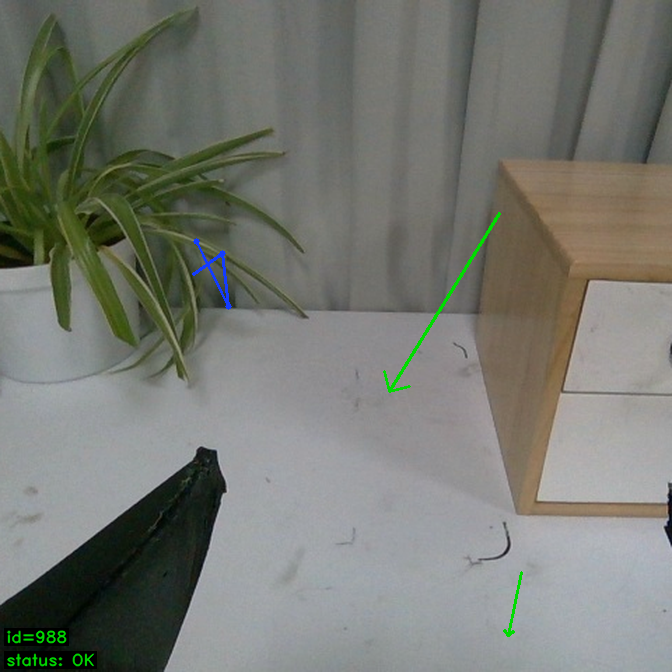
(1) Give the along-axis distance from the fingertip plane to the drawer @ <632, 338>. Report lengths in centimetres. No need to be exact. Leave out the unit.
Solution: 22
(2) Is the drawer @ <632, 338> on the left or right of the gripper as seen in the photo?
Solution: right
